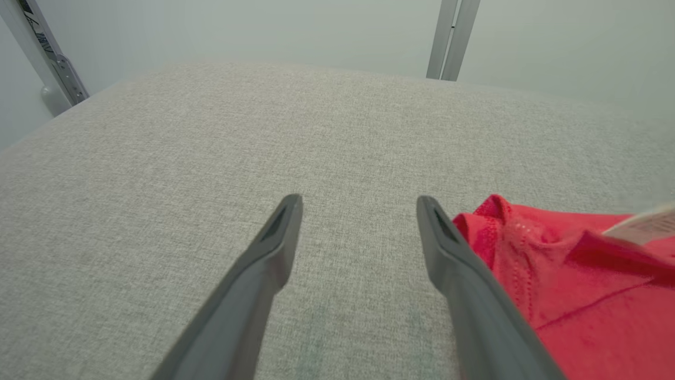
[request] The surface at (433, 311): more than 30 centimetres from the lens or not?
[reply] No.
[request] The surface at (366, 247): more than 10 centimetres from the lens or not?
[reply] Yes.
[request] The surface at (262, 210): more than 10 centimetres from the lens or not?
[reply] Yes.
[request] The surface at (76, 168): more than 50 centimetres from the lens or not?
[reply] No.
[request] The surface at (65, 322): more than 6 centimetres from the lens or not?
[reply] Yes.
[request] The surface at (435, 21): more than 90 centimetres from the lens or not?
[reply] No.
